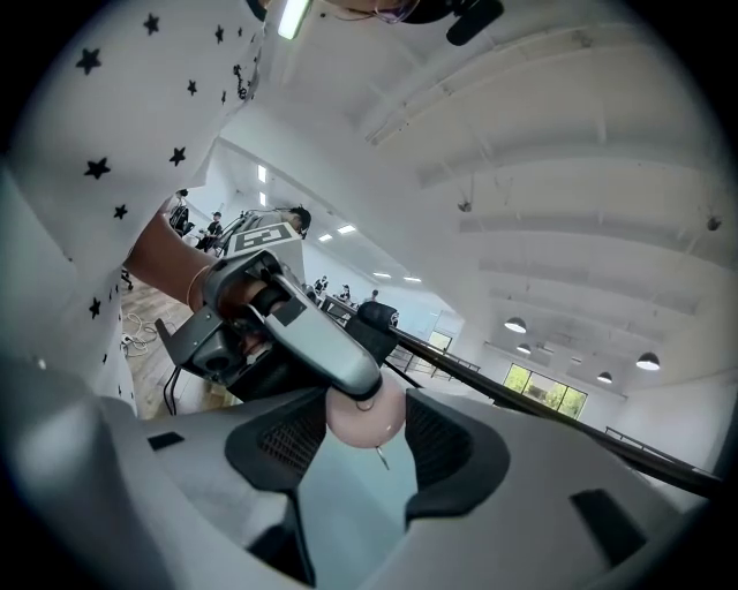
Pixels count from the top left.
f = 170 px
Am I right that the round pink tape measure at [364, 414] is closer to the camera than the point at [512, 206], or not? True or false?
true

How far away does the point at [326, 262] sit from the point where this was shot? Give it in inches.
254.1

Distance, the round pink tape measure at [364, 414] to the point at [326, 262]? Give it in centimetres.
672.7

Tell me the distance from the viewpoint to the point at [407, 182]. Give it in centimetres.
279.7

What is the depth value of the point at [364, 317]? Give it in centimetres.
127.3

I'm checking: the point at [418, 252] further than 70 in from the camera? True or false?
true

